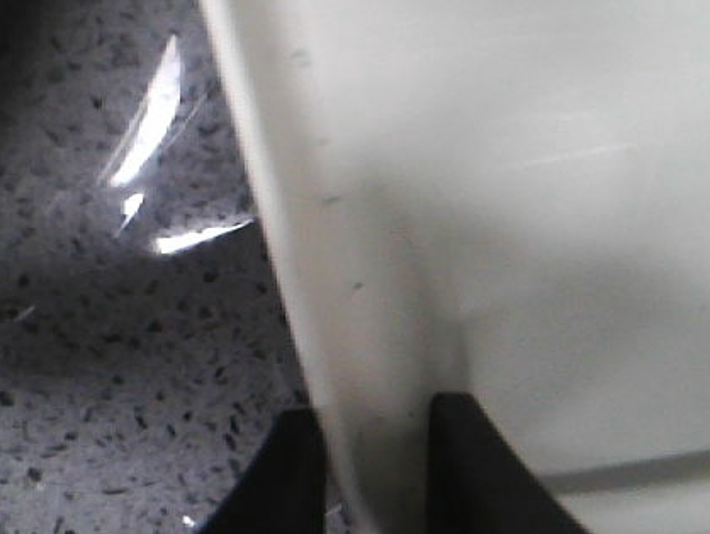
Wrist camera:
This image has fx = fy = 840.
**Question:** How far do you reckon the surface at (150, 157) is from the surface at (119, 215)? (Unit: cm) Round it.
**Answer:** 1 cm

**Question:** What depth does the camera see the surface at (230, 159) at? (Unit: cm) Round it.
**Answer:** 11 cm

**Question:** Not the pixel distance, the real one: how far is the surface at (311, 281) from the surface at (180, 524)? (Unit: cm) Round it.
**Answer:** 5 cm

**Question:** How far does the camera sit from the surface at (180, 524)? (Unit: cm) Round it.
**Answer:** 13 cm

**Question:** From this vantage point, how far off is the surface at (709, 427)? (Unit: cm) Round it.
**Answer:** 12 cm

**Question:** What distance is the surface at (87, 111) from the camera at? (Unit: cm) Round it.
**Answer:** 11 cm

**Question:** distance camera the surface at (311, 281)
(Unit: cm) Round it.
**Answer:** 12 cm

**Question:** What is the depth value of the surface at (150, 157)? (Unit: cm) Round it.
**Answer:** 12 cm

